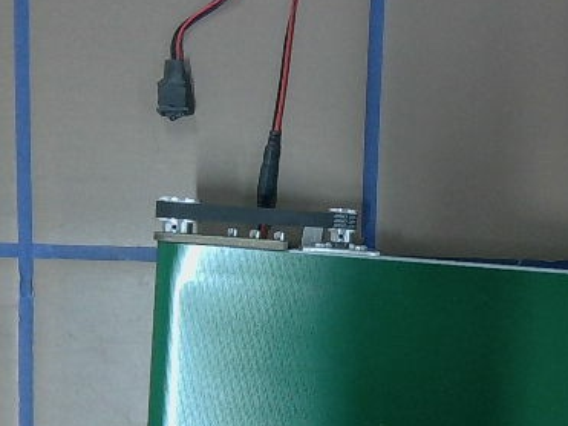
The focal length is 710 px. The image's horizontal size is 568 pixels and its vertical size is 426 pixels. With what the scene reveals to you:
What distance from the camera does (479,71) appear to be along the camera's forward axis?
48.6cm

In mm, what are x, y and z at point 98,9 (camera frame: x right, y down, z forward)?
(-123, -135, 504)

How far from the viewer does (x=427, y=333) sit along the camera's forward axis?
41.8 centimetres

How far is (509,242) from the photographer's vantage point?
0.485 meters

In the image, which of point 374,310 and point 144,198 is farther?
point 144,198

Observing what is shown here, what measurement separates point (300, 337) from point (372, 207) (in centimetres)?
11.6

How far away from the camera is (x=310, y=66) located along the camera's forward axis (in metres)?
0.494

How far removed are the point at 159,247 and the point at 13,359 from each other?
164mm

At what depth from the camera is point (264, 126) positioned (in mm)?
497

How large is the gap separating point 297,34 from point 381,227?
0.143 m

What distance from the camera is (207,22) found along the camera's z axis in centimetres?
49.9

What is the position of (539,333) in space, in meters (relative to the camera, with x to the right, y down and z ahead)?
(0.154, 0.072, 0.413)

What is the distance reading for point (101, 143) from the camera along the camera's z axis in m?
0.505

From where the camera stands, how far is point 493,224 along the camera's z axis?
48.6 cm

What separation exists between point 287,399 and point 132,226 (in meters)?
0.168

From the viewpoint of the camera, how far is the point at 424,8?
0.488m

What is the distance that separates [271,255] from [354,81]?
14.4 centimetres

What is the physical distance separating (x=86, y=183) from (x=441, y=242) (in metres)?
0.249

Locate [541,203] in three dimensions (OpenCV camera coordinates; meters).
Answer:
(0.179, -0.007, 0.483)

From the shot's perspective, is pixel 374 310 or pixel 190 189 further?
pixel 190 189

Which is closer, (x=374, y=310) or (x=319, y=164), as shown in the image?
(x=374, y=310)
